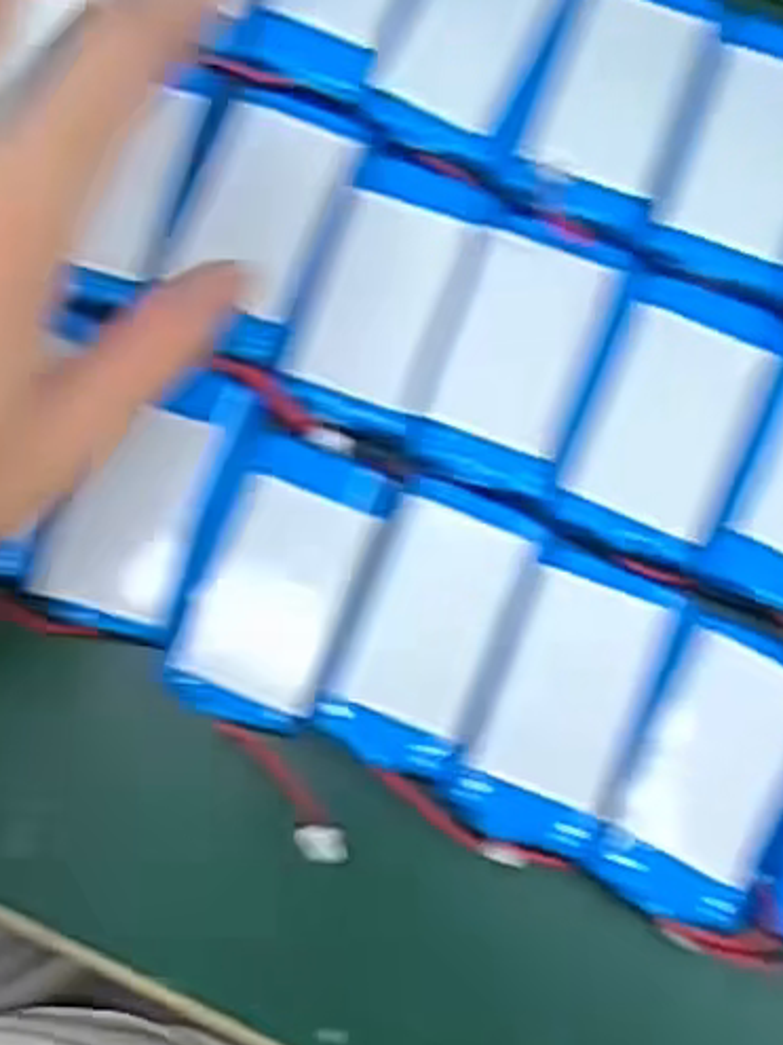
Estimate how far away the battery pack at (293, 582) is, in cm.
31.6
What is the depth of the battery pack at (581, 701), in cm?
30.9
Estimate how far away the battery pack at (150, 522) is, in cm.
32.1
